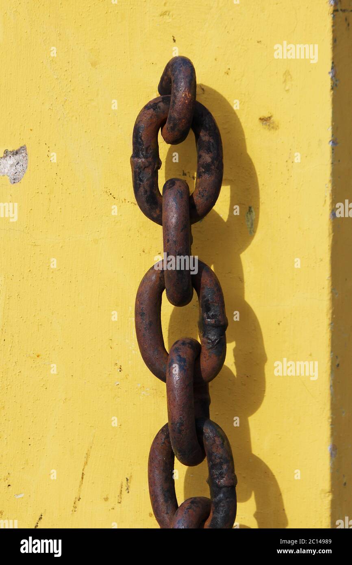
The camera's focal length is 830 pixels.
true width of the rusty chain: 3.0 in.
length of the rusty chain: 16.5 in.
